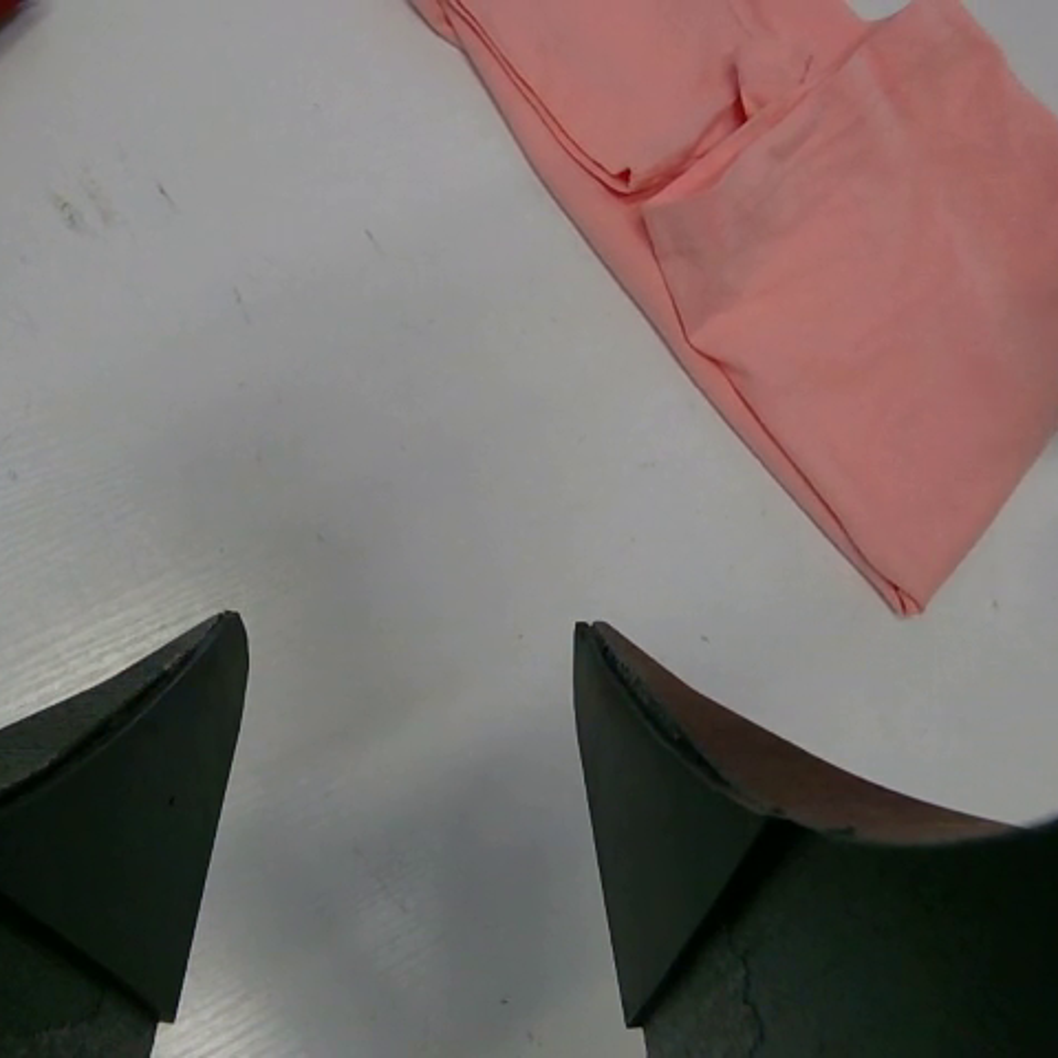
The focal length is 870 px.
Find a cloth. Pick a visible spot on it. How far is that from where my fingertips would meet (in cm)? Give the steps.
Where the fingertips would meet: pixel (405, 637), depth: about 14.9 cm
Cloth: pixel (832, 197), depth: about 37.7 cm
Ahead = object depth - fingertip depth = 37.7 - 14.9 = 22.8 cm
Right of the fingertips: about 17.9 cm
Down from the fingertips: about -16.6 cm
Straight-line distance = sqrt(ahead^2 + right^2 + down^2) = sqrt(22.8^2 + 17.9^2 + (-16.6)^2) = 33.4 cm
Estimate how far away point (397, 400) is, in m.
0.354
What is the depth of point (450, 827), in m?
0.320
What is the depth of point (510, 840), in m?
0.323
